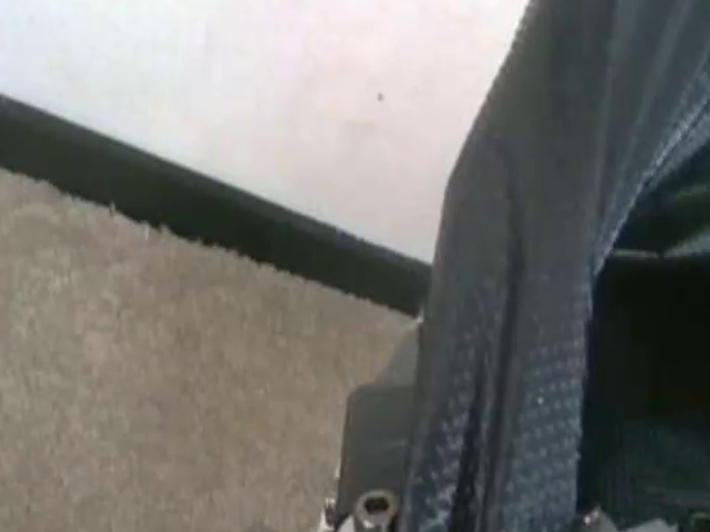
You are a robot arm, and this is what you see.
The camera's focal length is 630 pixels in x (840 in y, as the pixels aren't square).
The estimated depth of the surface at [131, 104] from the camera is four hundred seventy-one millimetres.
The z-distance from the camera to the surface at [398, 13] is four hundred three millimetres.
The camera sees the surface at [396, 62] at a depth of four hundred twenty-eight millimetres.
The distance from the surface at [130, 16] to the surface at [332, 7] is one hundred thirty-two millimetres.
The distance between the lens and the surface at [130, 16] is four hundred twenty-four millimetres.
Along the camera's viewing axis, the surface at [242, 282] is five hundred forty millimetres out.
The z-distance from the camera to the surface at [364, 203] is five hundred twenty millimetres.
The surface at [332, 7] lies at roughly four hundred five millimetres from the camera.
